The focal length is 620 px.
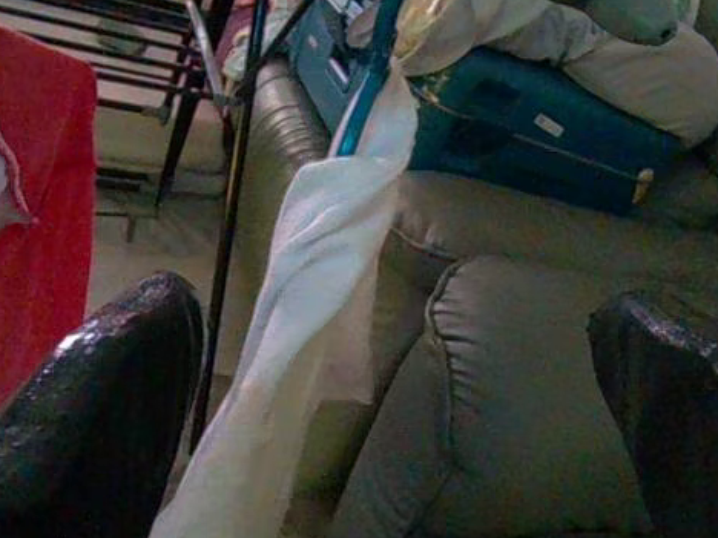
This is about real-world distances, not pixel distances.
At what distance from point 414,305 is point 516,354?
0.485 ft

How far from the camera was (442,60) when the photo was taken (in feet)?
2.331

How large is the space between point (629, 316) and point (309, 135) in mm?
880

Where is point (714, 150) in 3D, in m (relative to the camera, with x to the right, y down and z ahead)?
(0.542, -0.180, 0.951)

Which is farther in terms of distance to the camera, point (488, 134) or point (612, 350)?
point (488, 134)

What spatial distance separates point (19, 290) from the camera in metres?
0.308

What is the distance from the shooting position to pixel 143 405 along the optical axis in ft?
0.249

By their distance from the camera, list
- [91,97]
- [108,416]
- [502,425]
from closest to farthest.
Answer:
[108,416] → [91,97] → [502,425]

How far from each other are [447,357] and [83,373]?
1.478ft

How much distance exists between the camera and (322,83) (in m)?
0.972

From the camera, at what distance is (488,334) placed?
503 mm

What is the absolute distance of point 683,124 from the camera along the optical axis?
2.903 ft

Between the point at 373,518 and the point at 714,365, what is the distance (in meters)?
0.522

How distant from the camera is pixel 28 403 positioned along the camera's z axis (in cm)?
6.5

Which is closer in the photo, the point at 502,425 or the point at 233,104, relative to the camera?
the point at 502,425

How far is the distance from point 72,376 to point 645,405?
0.241ft

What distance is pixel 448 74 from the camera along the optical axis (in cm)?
71.8

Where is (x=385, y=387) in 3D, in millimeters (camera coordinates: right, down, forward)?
(27, 120, 629)

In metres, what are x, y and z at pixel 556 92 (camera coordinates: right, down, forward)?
(0.245, -0.219, 0.773)

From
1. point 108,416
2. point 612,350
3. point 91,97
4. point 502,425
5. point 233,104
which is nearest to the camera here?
point 108,416

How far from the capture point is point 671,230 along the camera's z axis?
870 millimetres

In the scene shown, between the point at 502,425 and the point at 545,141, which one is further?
the point at 545,141

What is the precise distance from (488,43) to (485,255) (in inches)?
10.20
